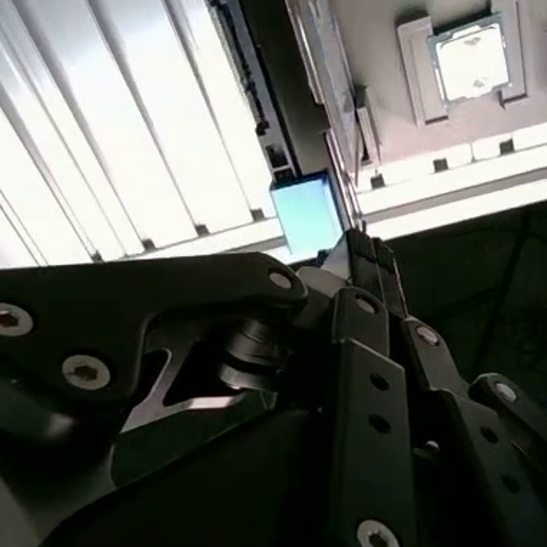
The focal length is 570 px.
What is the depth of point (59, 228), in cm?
38.0
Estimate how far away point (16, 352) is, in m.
0.07
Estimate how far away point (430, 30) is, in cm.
28.9
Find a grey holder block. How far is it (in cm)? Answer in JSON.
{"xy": [428, 103], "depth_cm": 31.0}
